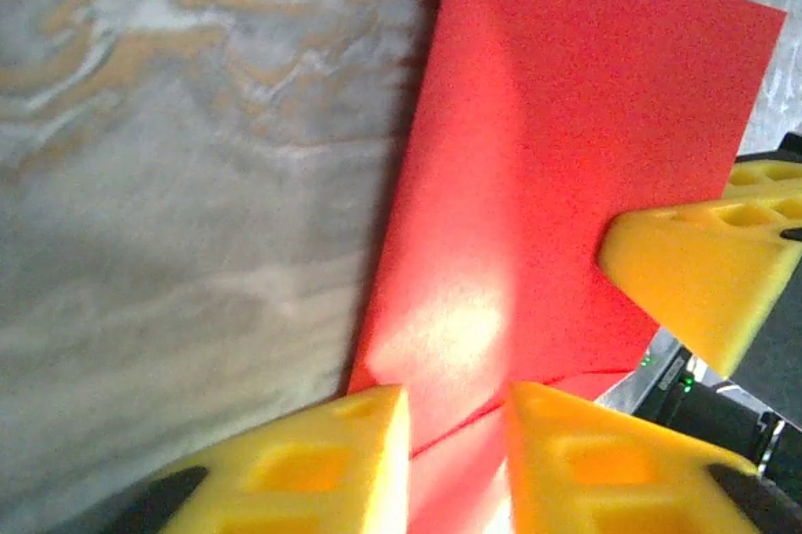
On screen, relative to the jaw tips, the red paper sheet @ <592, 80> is higher.
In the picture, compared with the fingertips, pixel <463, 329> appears higher.
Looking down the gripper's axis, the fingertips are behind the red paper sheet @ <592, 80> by 3.0 cm.
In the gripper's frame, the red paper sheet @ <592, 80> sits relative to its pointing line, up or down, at 5.1 cm up.
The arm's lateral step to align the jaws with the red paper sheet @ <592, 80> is 2.5 cm to the right.
